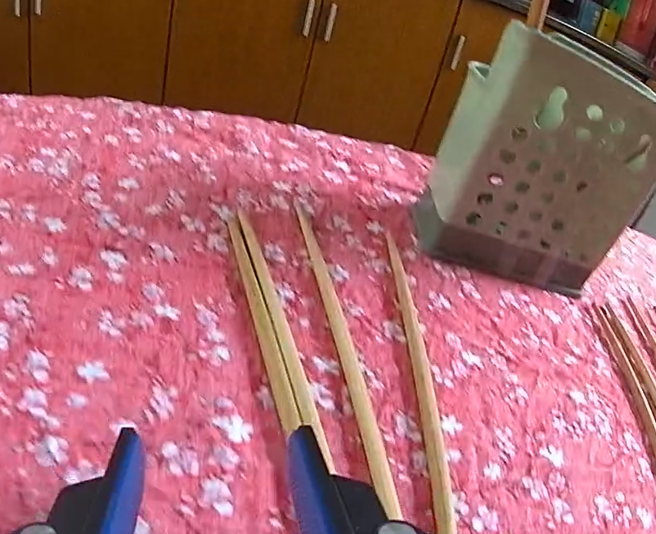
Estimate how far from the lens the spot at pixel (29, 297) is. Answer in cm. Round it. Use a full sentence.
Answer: The camera depth at the spot at pixel (29, 297) is 19 cm.
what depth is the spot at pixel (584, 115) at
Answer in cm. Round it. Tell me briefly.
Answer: The depth of the spot at pixel (584, 115) is 24 cm.
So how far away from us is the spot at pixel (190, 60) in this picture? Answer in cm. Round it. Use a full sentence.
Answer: The camera depth at the spot at pixel (190, 60) is 125 cm.
